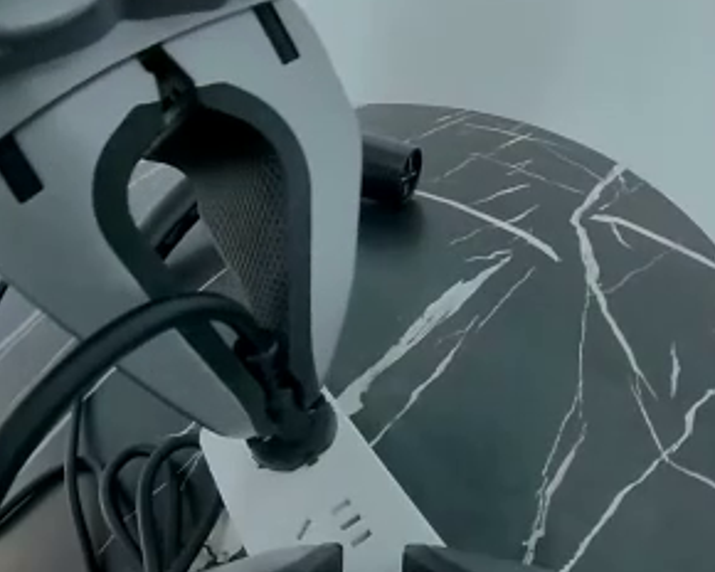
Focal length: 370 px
farther from camera: point (597, 277) or the flat white plastic power strip @ (336, 523)?
a: the flat white plastic power strip @ (336, 523) b: point (597, 277)

b

farther from camera: point (457, 565) or point (445, 454)?
a: point (445, 454) b: point (457, 565)

a

farther from camera: point (489, 257) or the black moulded plug @ (289, 427)?
a: point (489, 257) b: the black moulded plug @ (289, 427)

a

farther from camera: point (526, 223) or point (622, 119)?
a: point (622, 119) b: point (526, 223)

a

